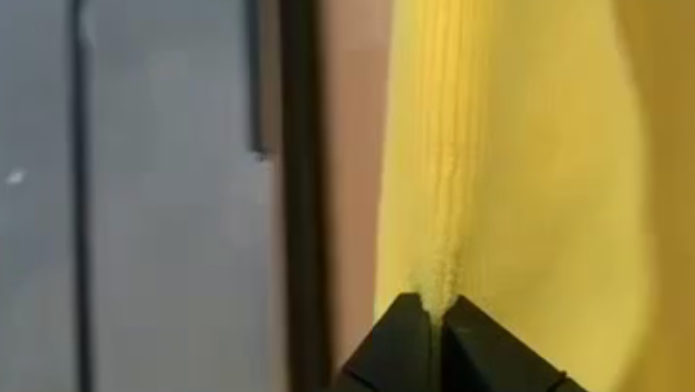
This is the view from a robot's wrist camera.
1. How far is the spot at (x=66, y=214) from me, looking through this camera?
Around 69.3 inches
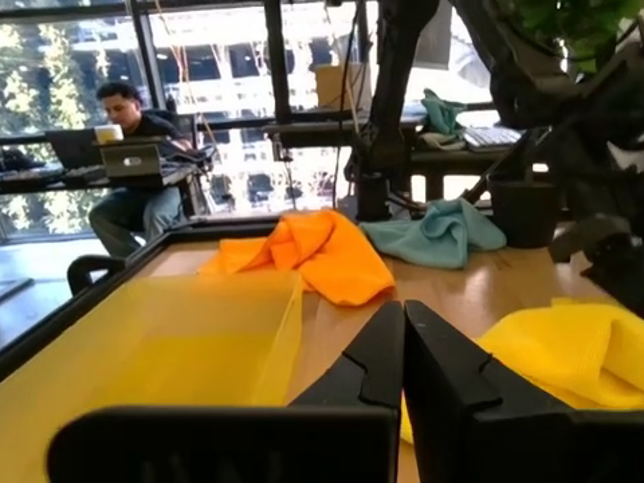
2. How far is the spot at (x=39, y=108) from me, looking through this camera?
Around 143.1 inches
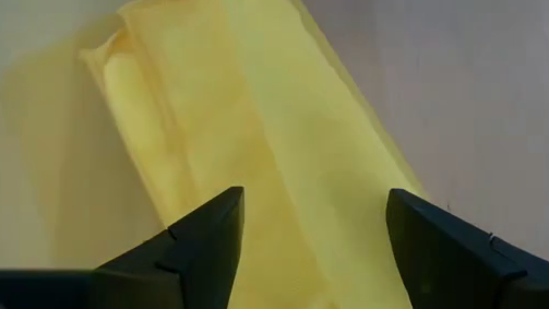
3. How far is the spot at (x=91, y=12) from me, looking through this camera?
Around 8.9 inches
